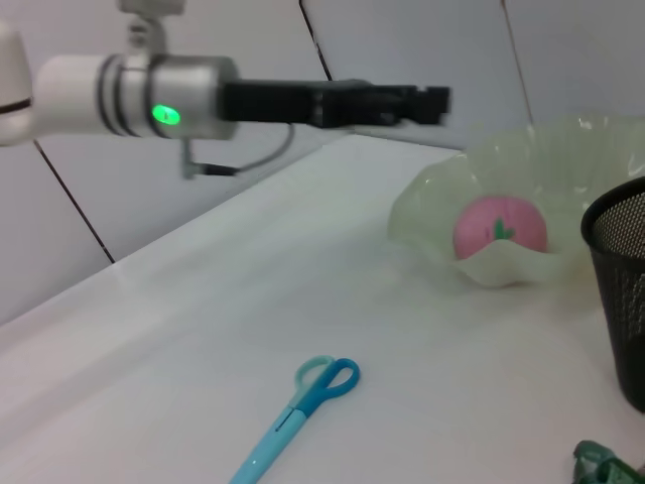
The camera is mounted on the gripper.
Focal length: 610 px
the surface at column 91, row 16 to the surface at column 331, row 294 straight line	50.4 cm
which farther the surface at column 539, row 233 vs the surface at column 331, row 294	The surface at column 331, row 294
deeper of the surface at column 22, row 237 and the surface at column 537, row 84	The surface at column 22, row 237
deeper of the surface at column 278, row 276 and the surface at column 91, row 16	The surface at column 91, row 16
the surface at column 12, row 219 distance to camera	77.6 cm
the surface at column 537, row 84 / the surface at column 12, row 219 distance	63.7 cm
